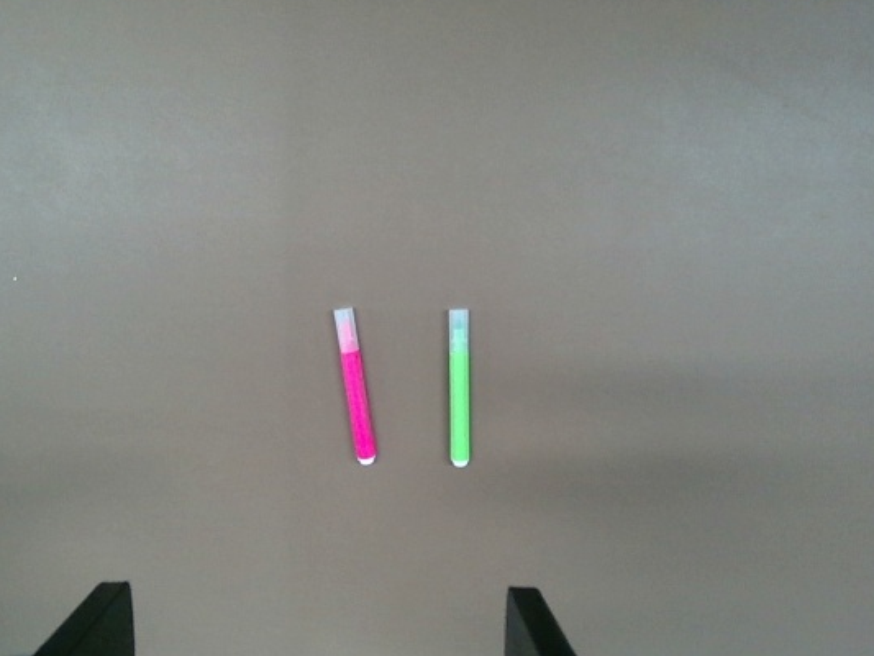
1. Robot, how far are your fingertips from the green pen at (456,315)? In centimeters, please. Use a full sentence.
Distance from the claw tips to the green pen at (456,315) is estimated at 37.2 cm.
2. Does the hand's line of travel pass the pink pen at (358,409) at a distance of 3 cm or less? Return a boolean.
true
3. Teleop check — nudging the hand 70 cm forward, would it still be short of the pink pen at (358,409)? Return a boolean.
false
